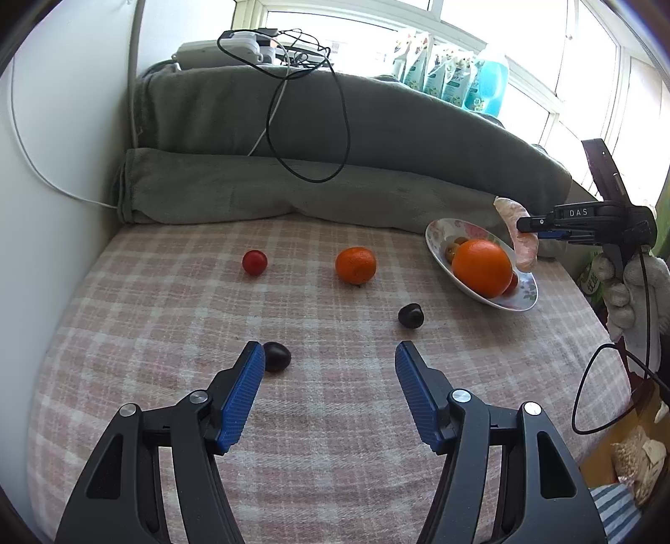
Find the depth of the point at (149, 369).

151 mm

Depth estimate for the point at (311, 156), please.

331 mm

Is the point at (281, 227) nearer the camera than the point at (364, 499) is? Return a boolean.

false

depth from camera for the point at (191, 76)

228 mm

